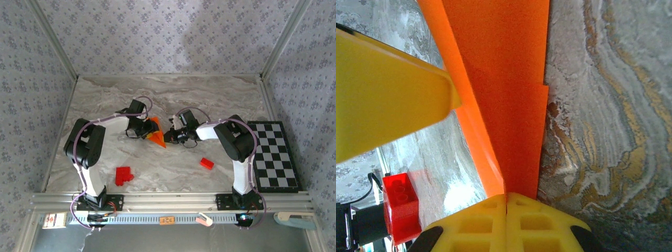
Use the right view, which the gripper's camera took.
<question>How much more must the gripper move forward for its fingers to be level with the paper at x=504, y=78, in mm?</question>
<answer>To be level with the paper at x=504, y=78, the gripper must still advance 11 mm.</answer>
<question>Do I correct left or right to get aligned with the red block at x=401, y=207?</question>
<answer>Aligning the TCP with the red block at x=401, y=207 requires a shift to the left.</answer>
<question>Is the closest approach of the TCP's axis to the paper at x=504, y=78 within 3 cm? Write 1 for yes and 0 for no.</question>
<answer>0</answer>
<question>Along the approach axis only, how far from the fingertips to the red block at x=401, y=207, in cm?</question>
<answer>To be level with the red block at x=401, y=207, the gripper must still advance 11.4 cm.</answer>
